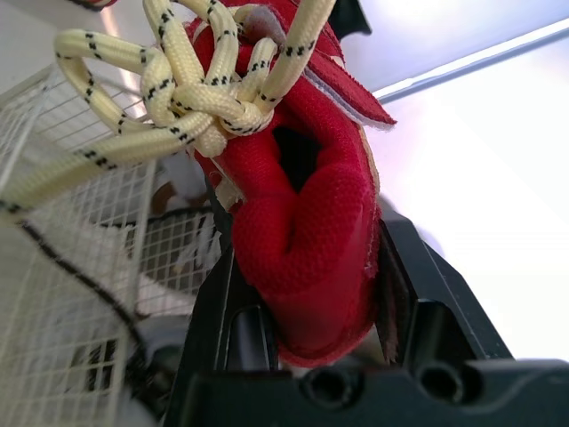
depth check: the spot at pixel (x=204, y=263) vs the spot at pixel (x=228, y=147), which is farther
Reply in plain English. The spot at pixel (x=204, y=263) is farther.
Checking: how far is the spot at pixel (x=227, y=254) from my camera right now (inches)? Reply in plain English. The spot at pixel (x=227, y=254) sits about 3.1 in away.
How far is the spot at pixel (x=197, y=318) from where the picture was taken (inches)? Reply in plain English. It's about 2.6 in away.
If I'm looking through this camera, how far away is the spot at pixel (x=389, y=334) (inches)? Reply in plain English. I'd estimate 2.8 in.
